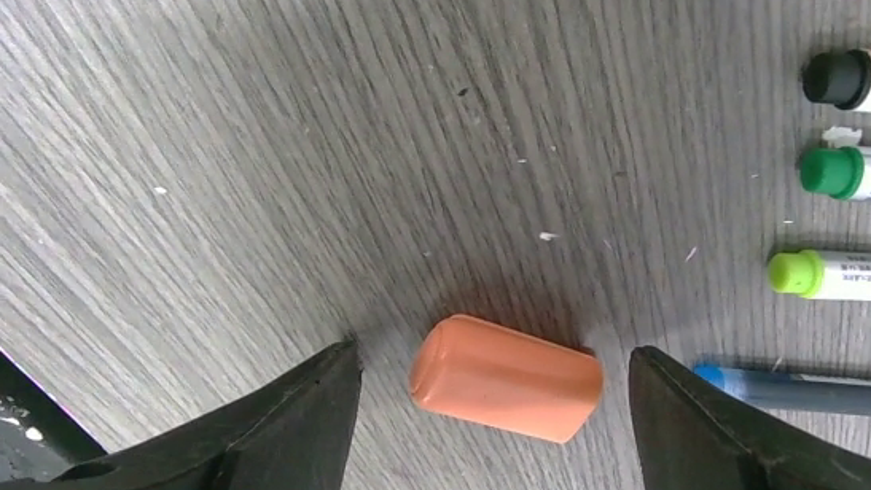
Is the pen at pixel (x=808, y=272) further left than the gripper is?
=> No
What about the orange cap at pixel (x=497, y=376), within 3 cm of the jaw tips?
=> Yes
